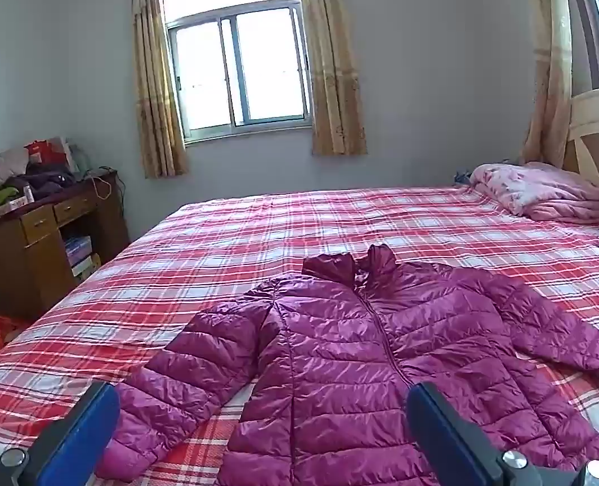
Using depth, how far is pixel (421, 230) from pixel (379, 283)? Answer: 0.42 metres
between pixel (415, 85) and pixel (174, 211) which is further from camera Answer: Pixel (174, 211)
Which lies at the greater depth: pixel (116, 158) or pixel (379, 283)? Answer: Pixel (116, 158)
Check which of pixel (134, 68) and pixel (421, 230) is farther from the camera. Answer: Pixel (134, 68)
How far is pixel (312, 176) from where the picture was taken? Answer: 2.41 metres
